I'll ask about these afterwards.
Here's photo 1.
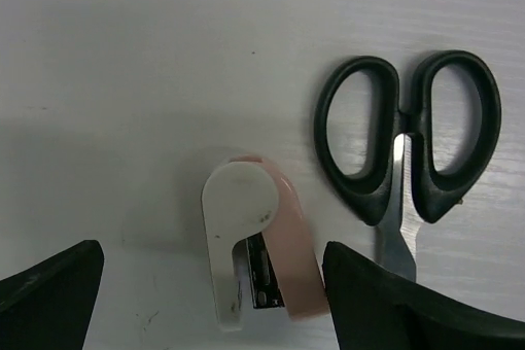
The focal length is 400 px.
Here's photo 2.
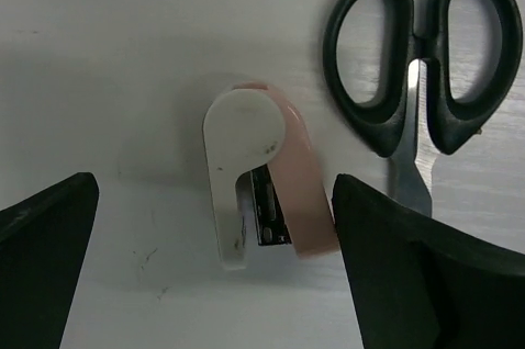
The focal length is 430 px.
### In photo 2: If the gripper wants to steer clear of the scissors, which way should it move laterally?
left

